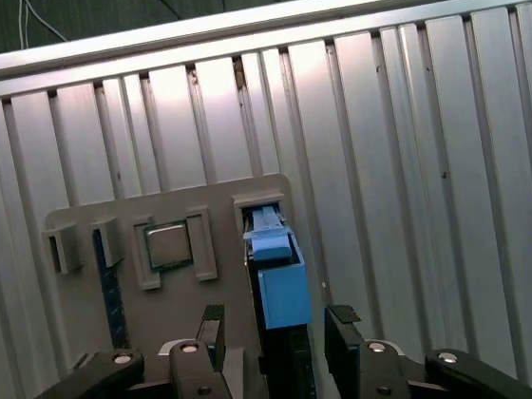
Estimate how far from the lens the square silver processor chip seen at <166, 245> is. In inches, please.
12.0 in
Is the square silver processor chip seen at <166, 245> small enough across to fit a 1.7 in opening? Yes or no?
Yes
